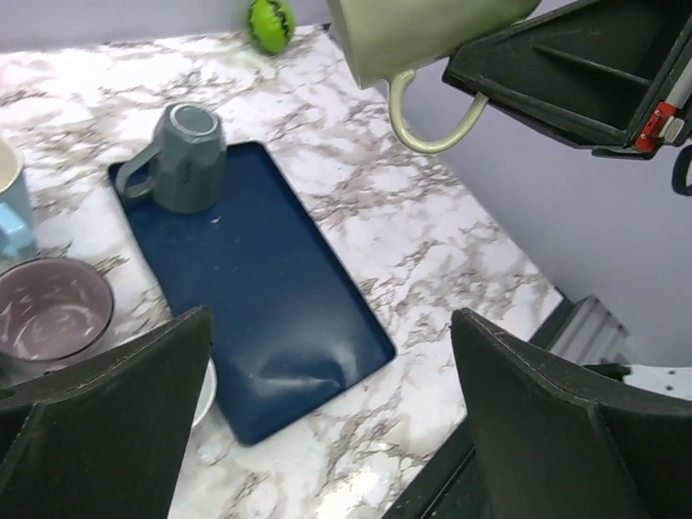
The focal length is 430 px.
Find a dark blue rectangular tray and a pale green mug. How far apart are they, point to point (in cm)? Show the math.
Dark blue rectangular tray: pixel (298, 335), depth ≈ 49.0 cm
Pale green mug: pixel (390, 38), depth ≈ 16.7 cm
Gap in the image plane ≈ 18.7 cm
Depth gap = 49.0 - 16.7 = 32.3 cm
Straight-line distance = √(gap in the image plane² + depth gap²) = √(18.7² + 32.3²) = 37.3 cm
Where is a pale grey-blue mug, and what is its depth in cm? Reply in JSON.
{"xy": [17, 240], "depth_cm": 33.3}
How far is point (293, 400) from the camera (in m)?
0.449
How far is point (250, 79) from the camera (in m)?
0.684
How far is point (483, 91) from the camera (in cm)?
18.9
